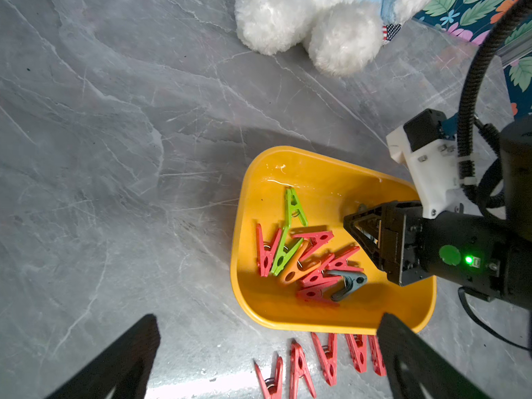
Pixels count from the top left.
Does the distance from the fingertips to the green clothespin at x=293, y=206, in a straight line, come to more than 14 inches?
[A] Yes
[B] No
B
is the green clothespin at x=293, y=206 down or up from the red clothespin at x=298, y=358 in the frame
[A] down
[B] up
B
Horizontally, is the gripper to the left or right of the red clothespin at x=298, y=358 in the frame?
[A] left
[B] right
A
